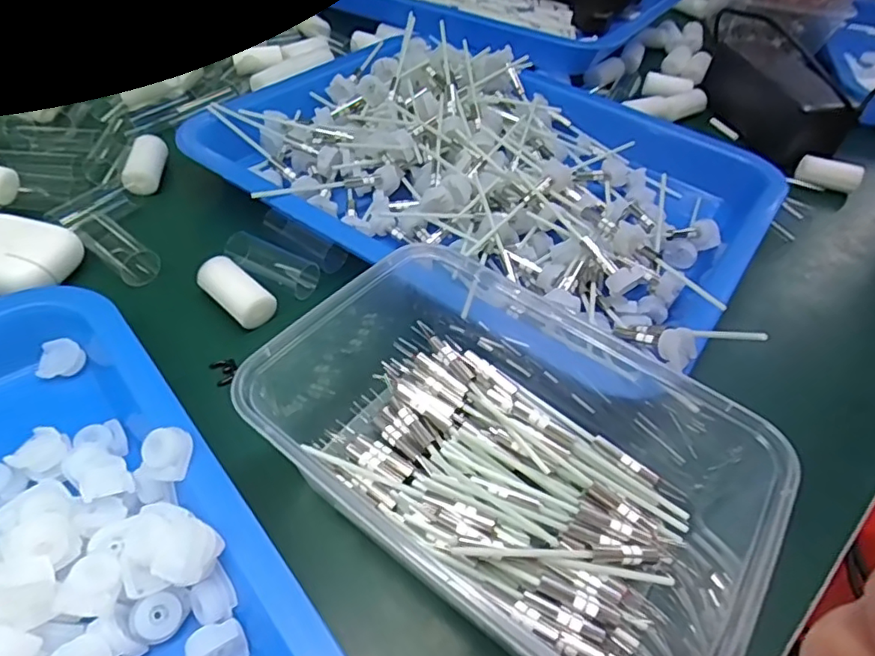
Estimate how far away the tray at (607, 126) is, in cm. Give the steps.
Edge pixels: (189, 118), (752, 259)
Actual size: about 37.7 cm
Apparent size = sqrt((752 - 189)^2 + (259 - 118)^2) = 580 px
Focal length: about 570 px
Depth = focal length * actual size / apparent size = 570 * 37.7 / 580 = 37.0 cm
